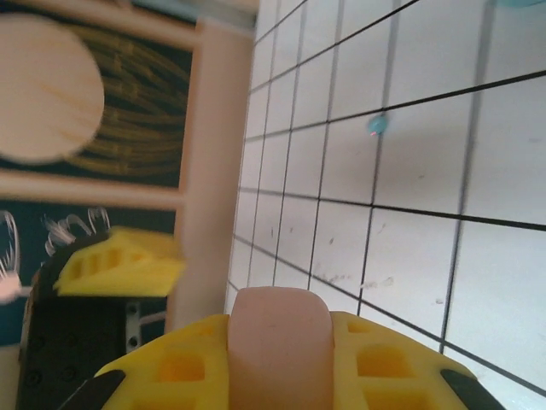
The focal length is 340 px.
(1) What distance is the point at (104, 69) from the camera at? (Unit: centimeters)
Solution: 66.4 cm.
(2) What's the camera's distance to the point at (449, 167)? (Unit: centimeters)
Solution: 27.4 cm.
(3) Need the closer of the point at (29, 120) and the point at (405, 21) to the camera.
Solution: The point at (405, 21).
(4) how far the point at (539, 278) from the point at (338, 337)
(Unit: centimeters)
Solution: 20.7 cm.
